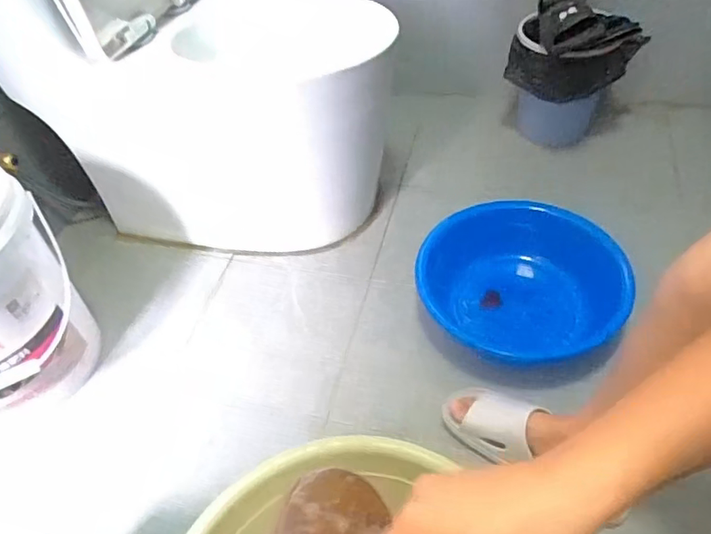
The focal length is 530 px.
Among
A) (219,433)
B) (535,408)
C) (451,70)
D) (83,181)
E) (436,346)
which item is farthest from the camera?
(451,70)

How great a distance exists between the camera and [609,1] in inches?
44.76

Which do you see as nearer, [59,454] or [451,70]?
[59,454]

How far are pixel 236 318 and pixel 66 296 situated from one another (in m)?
0.28

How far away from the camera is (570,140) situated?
125.0 cm

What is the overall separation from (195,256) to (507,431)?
0.70 metres

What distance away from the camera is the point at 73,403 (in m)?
0.86

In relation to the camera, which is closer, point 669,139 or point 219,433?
point 219,433

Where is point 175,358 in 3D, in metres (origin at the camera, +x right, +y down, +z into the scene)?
(-0.322, 0.163, 0.949)

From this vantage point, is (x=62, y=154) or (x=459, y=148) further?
(x=459, y=148)

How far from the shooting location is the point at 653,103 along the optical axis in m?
1.22

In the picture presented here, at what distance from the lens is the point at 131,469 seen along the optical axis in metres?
0.81

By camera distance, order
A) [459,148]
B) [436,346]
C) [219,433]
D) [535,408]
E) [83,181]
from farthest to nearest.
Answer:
[459,148] > [83,181] > [436,346] > [219,433] > [535,408]

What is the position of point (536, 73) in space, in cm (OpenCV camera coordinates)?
(36.3, -38.7, 105.9)

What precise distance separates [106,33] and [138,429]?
2.100ft

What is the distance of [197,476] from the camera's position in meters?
0.78

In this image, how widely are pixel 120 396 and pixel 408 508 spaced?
74.7 cm

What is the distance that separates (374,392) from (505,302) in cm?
29.6

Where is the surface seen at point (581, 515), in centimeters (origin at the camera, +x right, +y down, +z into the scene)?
(11.0, 12.1, 25.6)

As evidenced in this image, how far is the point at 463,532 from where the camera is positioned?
261mm

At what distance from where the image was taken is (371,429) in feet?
2.72

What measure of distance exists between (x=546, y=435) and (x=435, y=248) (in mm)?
384

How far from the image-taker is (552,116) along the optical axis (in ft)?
4.03
